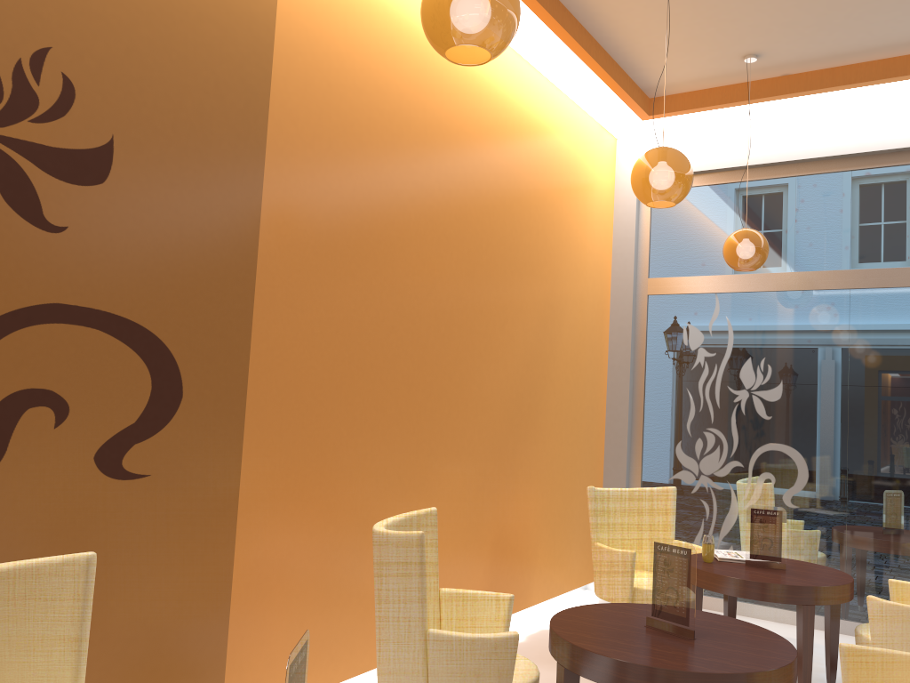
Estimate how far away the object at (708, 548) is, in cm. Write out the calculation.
Endpoints: (708, 534), (708, 562)
Actual span ≈ 15.9 cm
Span in pixels = 562 - 534 = 28 px
Focal length ≈ 790 px
Depth = focal length * actual span / span in pixels = 790 * 15.9 / 28 = 448.6 cm
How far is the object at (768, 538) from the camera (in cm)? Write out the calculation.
Endpoints: (768, 509), (767, 567)
Actual span ≈ 31.8 cm
Span in pixels = sqrt((768 - 767)^2 + (567 - 509)^2) = 58 px
Depth = focal length * actual span / span in pixels = 790 * 31.8 / 58 = 433.1 cm
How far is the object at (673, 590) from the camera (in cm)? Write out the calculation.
Endpoints: (679, 546), (671, 633)
Actual span ≈ 32.4 cm
Span in pixels = sqrt((679 - 671)^2 + (633 - 546)^2) = 87 px
Depth = focal length * actual span / span in pixels = 790 * 32.4 / 87 = 294.2 cm
